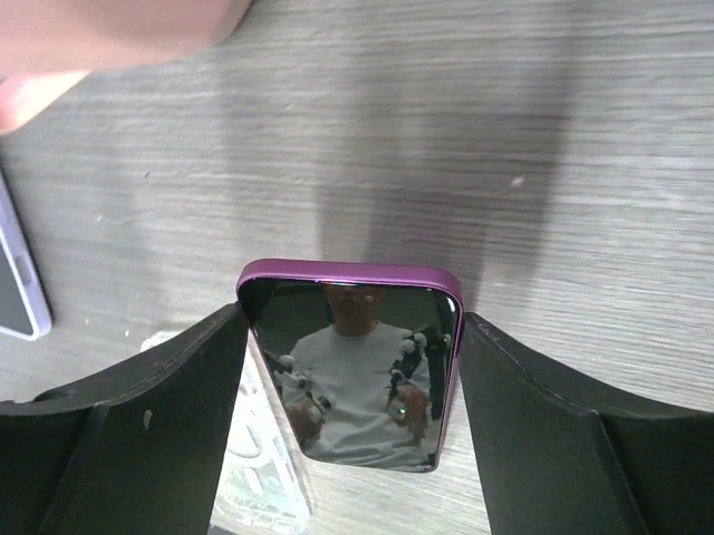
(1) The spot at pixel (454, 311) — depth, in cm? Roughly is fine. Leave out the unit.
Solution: 13
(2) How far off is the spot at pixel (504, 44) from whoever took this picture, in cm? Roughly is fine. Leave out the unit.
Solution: 14
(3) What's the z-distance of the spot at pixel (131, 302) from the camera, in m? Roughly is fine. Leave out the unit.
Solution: 0.26
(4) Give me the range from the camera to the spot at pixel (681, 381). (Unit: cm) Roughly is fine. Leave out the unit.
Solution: 16
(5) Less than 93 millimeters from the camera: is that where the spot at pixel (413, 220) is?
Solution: no
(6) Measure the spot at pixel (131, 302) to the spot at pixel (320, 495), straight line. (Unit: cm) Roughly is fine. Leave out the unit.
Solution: 17
